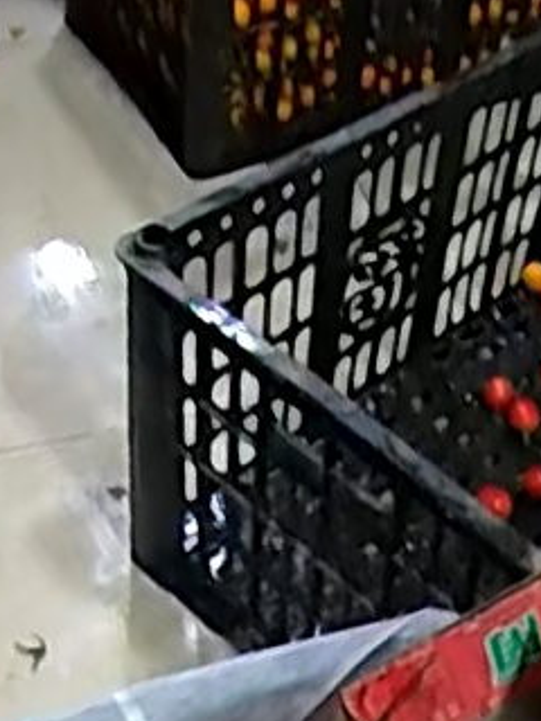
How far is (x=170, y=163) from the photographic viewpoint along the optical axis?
1.28m

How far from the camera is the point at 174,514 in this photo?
2.997ft

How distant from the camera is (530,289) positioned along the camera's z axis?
1130mm

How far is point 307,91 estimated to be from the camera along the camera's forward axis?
49.97 inches

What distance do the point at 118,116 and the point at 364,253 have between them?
46.3 cm

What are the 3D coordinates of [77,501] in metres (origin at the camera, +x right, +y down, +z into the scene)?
(-0.145, 0.107, 0.996)

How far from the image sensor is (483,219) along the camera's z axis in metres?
1.03

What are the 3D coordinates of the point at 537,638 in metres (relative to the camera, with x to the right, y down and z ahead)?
(0.080, 0.084, 0.386)

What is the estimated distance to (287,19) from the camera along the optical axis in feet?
3.96

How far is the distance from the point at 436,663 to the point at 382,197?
1.869ft

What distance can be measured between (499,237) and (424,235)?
0.12m

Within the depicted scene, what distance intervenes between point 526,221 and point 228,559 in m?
0.39

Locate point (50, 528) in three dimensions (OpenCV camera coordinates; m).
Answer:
(-0.164, 0.126, 0.986)

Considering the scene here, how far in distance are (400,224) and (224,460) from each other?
0.718ft

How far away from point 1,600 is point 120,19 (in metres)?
0.64

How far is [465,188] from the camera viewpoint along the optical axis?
0.98m

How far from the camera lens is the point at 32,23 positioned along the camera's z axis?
1.43 meters

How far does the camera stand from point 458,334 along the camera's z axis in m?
1.09
